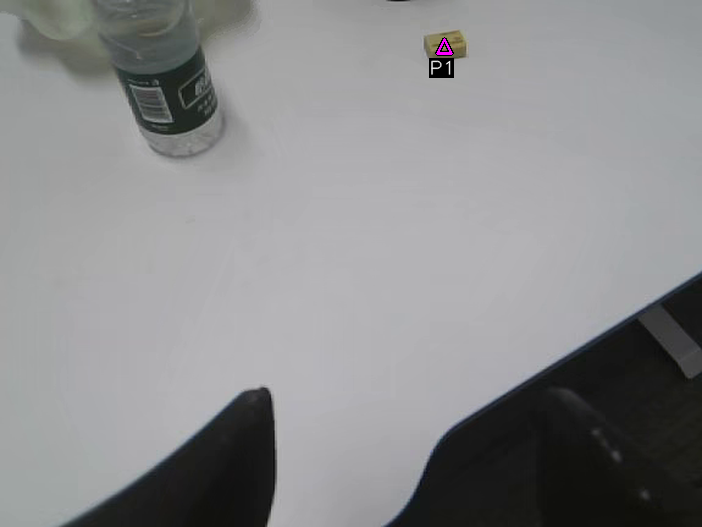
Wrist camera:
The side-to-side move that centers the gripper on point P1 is 3.9 centimetres right.
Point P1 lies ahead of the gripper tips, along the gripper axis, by 42.9 centimetres.
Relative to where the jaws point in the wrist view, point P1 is 7.0 centimetres up.
